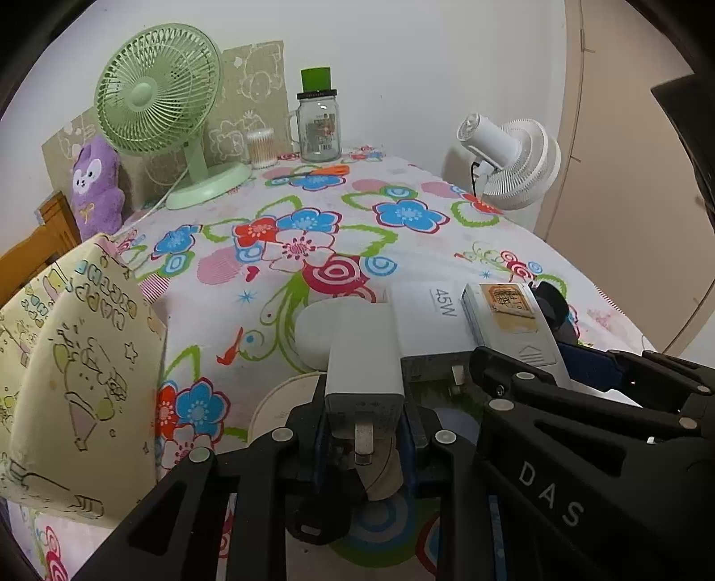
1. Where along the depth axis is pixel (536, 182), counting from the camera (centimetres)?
50.3 centimetres.
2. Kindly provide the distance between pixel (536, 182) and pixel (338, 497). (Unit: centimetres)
70.6 centimetres.
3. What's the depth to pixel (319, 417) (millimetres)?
85 millimetres.
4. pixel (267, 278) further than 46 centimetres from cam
Nope.
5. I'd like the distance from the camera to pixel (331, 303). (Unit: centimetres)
16.7 centimetres.
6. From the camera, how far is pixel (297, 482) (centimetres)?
6.3 centimetres.
